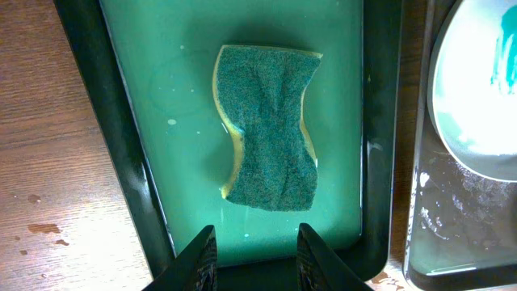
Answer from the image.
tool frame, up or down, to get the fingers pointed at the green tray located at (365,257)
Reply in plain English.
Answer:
In the tool frame, the vertical direction toward the green tray located at (365,257) is down.
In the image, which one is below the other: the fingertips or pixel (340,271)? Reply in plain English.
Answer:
Pixel (340,271) appears below the fingertips in the image.
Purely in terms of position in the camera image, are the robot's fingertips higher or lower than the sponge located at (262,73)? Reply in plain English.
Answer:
In the camera image, the robot's fingertips appear lower than the sponge located at (262,73).
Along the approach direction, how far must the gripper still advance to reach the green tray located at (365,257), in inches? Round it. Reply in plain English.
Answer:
The axial distance from the jaws to the green tray located at (365,257) is 4 in.
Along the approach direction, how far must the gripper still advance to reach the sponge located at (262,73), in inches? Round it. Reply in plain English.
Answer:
The axial distance from the jaws to the sponge located at (262,73) is 4 in.
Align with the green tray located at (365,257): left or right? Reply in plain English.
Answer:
With respect to the fingers, the green tray located at (365,257) is located on the right.
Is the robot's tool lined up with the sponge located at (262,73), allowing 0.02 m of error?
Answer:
No.
